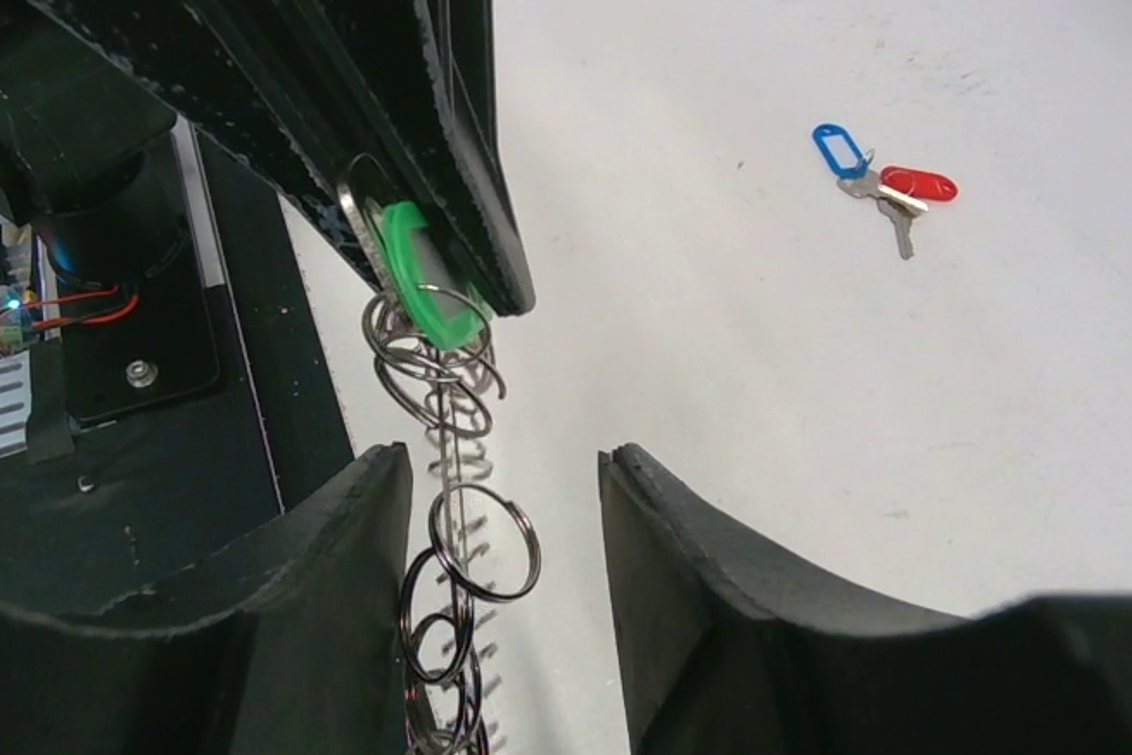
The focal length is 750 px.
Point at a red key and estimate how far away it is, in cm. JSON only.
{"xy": [923, 183], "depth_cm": 45.4}
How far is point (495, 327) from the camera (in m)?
0.39
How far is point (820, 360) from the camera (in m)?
0.39
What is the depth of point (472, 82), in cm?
12.7
